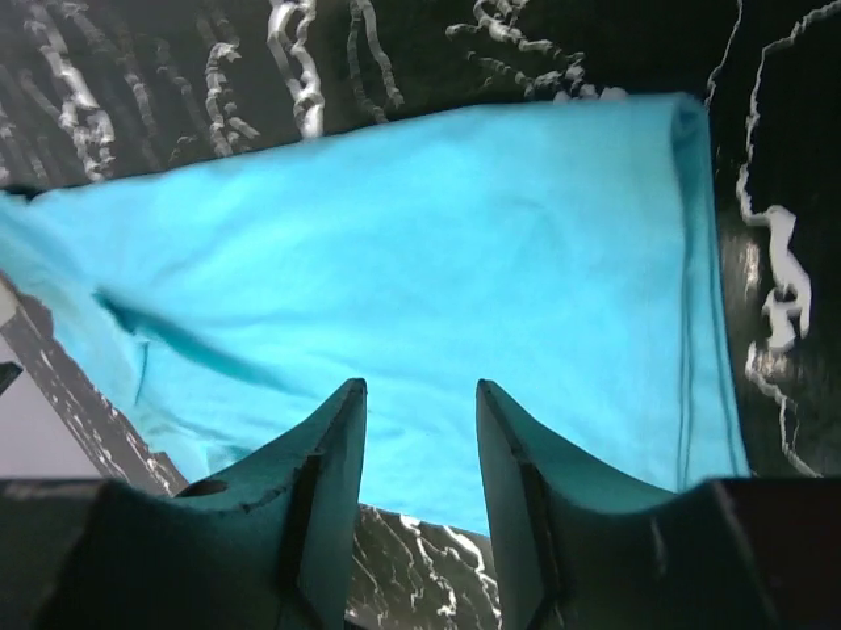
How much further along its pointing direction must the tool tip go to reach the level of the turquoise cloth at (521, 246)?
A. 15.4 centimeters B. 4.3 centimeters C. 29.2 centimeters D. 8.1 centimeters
D.
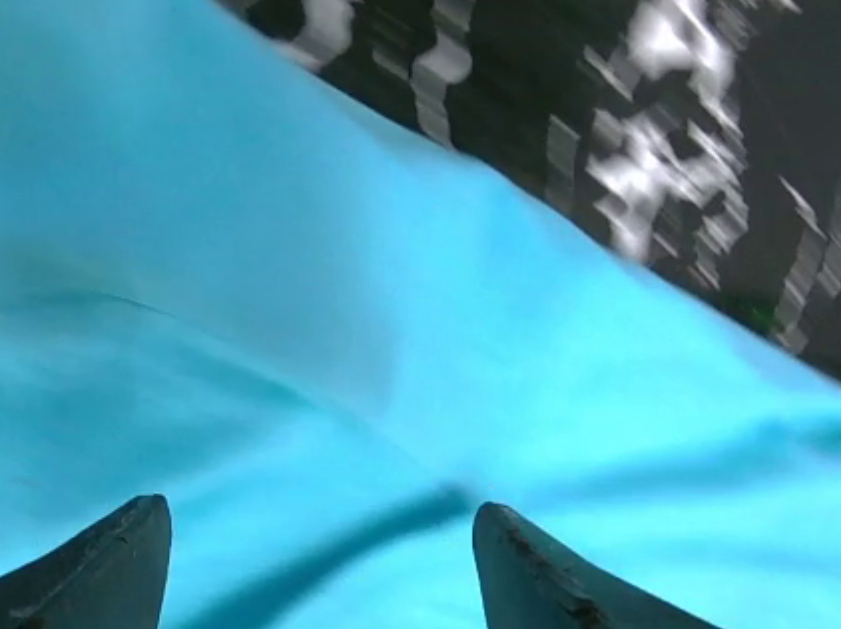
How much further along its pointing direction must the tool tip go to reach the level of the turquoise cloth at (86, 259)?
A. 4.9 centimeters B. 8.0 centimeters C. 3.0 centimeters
A.
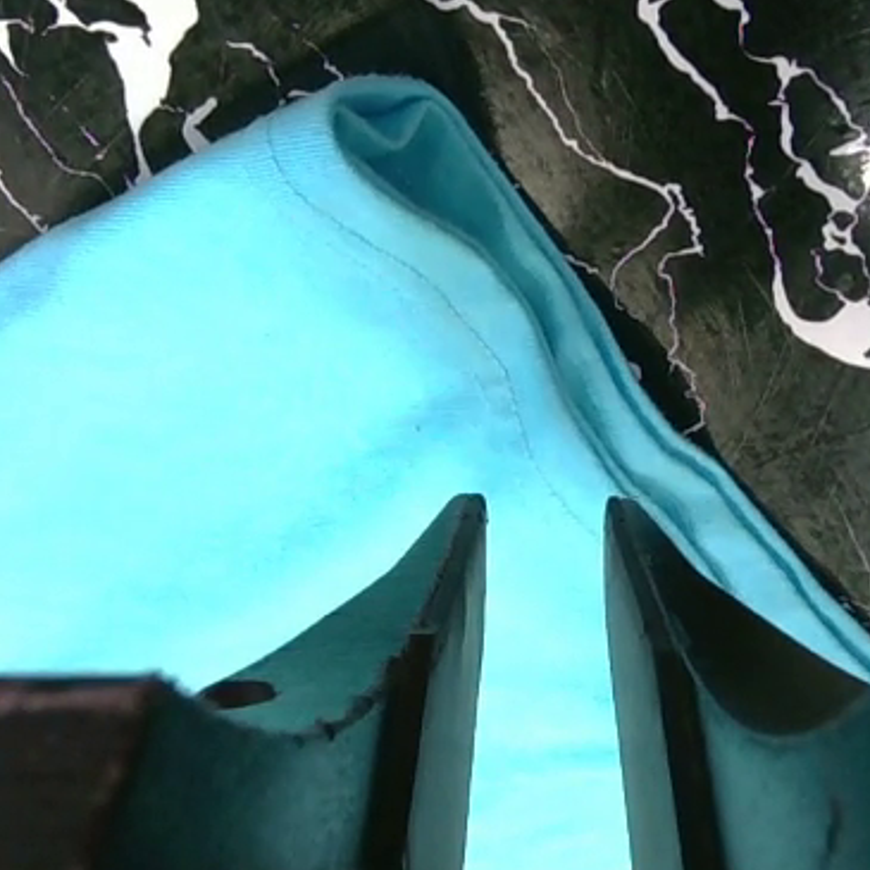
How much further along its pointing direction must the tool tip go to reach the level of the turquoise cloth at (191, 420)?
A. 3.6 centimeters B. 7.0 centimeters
A.
